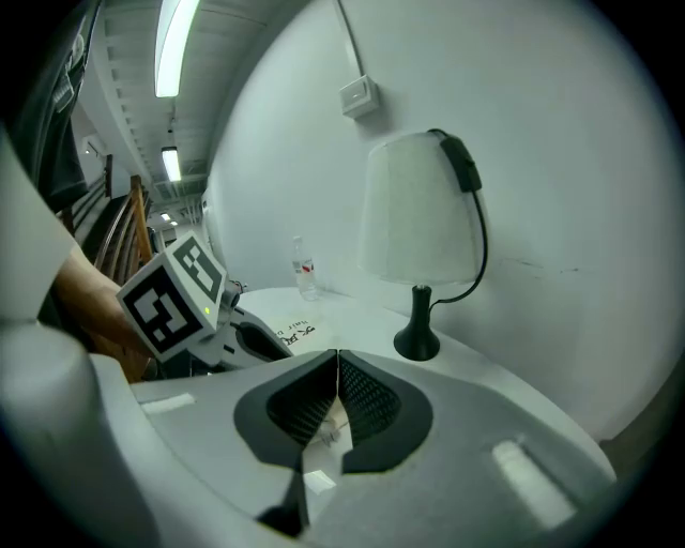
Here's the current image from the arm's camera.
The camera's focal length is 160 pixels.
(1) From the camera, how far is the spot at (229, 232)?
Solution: About 165.4 centimetres.
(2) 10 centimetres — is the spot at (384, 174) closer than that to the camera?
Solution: Nope.
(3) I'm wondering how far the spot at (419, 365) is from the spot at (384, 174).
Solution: About 32.6 centimetres.
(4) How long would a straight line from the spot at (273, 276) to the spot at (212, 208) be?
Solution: About 249.6 centimetres.
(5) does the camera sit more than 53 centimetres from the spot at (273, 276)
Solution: Yep.
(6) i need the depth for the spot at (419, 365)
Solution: About 26.9 centimetres.
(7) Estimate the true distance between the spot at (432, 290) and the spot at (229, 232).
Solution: About 207.7 centimetres.
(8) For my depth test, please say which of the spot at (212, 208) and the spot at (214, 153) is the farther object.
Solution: The spot at (212, 208).
